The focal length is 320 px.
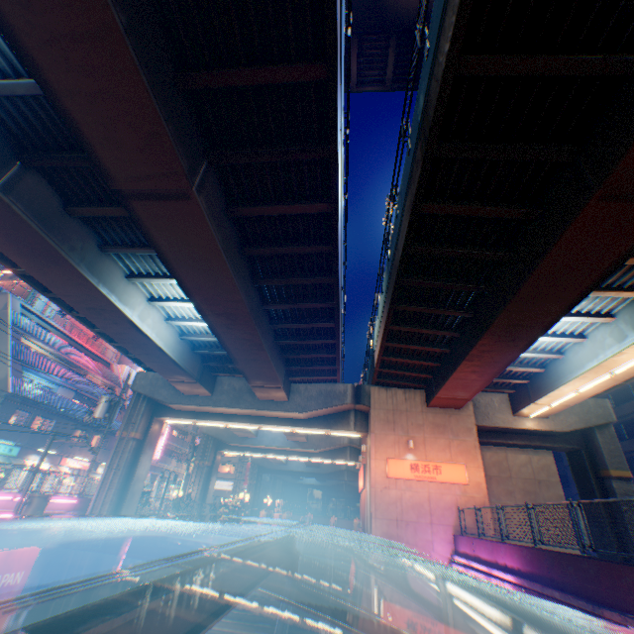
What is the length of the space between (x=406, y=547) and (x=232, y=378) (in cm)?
1585

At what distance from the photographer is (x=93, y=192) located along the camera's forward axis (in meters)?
9.99

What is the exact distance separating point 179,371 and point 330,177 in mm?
14876

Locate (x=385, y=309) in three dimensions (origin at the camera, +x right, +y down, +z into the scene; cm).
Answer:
(325, -35, 1498)

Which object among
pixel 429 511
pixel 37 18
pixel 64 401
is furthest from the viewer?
pixel 64 401

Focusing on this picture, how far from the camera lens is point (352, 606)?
4.58 meters

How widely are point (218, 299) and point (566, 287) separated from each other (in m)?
11.4

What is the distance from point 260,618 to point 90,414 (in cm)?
1881

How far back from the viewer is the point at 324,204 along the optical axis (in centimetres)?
953

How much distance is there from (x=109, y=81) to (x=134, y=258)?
7804mm

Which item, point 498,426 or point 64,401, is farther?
point 64,401

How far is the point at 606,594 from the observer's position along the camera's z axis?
23.0ft

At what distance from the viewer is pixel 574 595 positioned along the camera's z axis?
786cm

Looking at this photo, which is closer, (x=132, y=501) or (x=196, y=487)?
(x=132, y=501)

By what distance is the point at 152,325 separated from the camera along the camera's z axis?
15117 mm

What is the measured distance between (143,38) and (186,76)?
3.60ft

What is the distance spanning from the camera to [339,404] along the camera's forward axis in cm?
2127

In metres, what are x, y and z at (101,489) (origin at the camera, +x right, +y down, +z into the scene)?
(-13.61, 10.92, 20.03)

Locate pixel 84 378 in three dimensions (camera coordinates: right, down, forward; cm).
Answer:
(-2615, 697, 3569)

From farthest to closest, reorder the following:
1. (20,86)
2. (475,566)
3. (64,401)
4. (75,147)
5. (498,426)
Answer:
1. (64,401)
2. (498,426)
3. (475,566)
4. (75,147)
5. (20,86)

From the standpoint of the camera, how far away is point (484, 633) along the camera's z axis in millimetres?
3863

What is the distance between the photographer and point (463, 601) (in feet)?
13.8
